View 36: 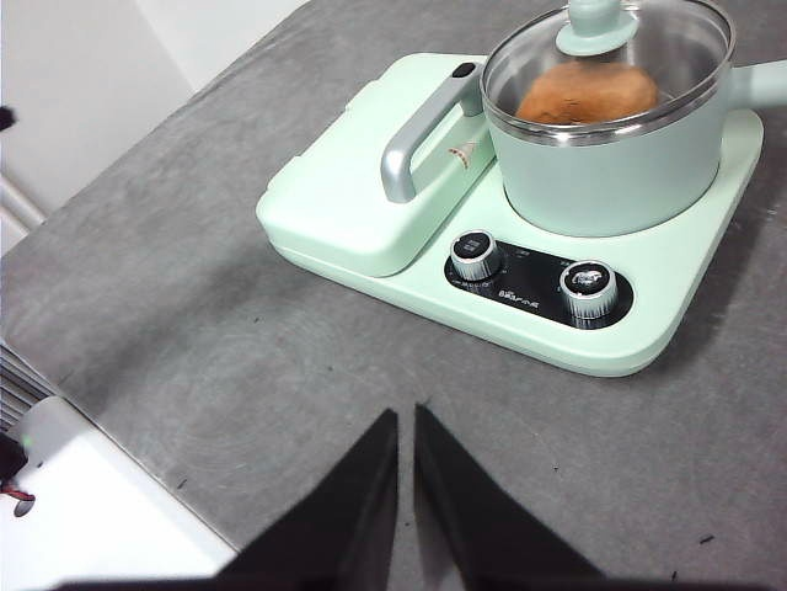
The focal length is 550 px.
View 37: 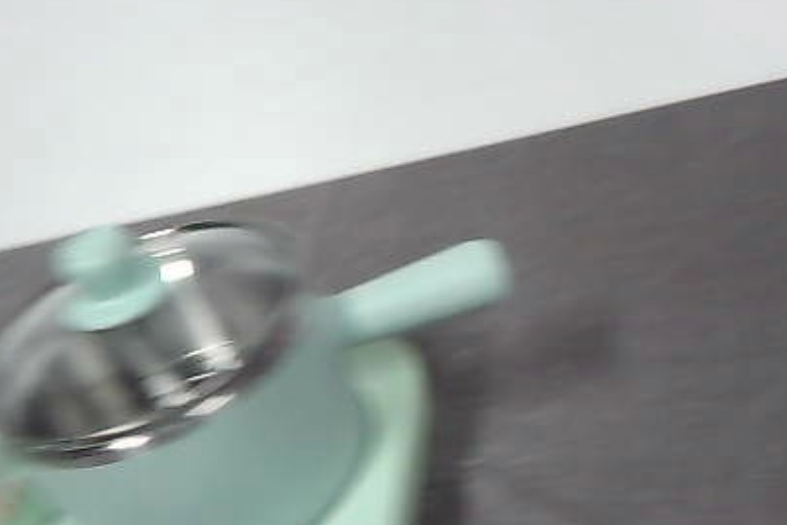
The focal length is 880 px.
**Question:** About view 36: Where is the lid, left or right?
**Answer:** right

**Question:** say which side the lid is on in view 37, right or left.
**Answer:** left

